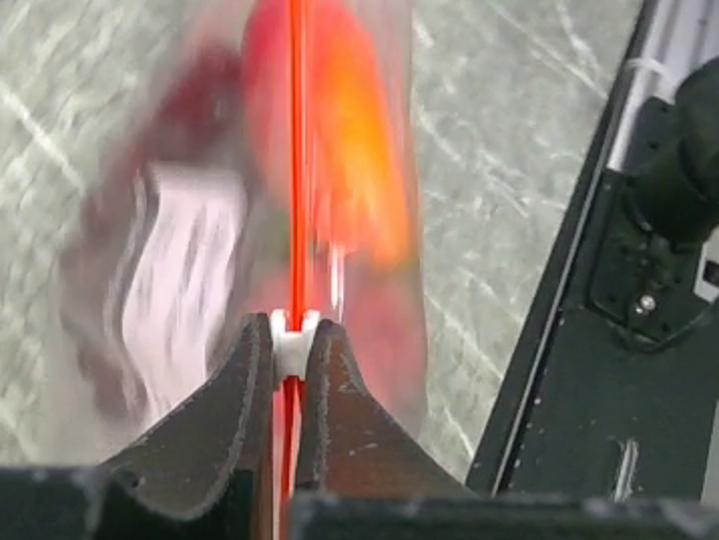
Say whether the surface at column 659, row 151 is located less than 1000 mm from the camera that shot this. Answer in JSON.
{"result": true}
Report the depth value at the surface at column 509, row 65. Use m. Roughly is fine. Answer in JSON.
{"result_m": 0.59}
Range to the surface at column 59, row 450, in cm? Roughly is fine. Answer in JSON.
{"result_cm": 39}
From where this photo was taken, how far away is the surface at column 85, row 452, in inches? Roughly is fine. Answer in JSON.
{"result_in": 15}
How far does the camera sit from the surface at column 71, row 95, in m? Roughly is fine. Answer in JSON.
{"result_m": 0.47}
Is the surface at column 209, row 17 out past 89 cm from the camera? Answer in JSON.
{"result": false}
